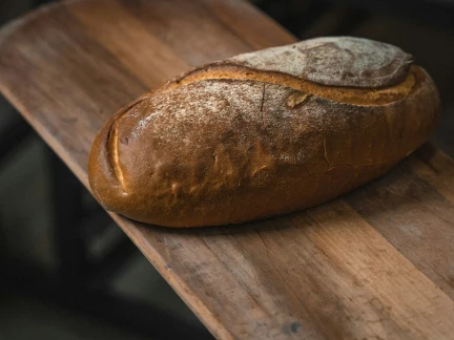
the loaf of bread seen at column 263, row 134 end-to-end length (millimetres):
280
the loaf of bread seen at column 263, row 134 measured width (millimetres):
126
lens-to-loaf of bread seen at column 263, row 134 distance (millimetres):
1003
